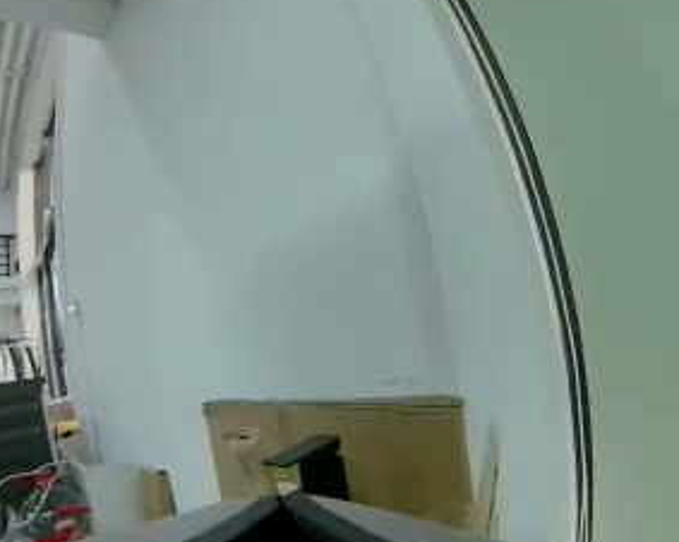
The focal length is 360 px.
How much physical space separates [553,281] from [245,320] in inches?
21.95

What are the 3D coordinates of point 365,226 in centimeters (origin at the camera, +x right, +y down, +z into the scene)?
(3.9, -6.6, 53.9)

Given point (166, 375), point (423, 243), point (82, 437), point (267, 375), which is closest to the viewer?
point (423, 243)

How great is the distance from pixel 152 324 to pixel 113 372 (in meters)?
0.538

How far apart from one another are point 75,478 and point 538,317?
152.3cm

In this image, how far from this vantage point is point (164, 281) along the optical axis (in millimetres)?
972

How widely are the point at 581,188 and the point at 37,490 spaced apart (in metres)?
1.702

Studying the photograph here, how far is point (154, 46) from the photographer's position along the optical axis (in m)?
1.081

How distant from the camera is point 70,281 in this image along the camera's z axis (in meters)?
1.826

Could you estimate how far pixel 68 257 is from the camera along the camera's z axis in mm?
1843

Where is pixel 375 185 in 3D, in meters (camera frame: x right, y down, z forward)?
(0.053, -0.125, 0.530)

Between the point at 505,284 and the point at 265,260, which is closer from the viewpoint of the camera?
the point at 505,284

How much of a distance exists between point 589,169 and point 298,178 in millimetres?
457

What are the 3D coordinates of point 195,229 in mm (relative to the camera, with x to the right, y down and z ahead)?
(-355, -110, 858)

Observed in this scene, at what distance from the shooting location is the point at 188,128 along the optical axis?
0.896m

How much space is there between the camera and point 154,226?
40.00 inches

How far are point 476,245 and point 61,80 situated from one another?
10.685ft

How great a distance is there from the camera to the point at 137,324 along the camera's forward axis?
1113 mm

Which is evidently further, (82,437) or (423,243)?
(82,437)

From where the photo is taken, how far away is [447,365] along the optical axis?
440 millimetres

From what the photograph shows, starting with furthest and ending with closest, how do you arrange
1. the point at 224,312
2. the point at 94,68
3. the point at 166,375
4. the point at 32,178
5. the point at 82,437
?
the point at 32,178, the point at 82,437, the point at 94,68, the point at 166,375, the point at 224,312

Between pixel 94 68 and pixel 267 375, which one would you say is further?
pixel 94 68

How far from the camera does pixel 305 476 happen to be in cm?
39.5
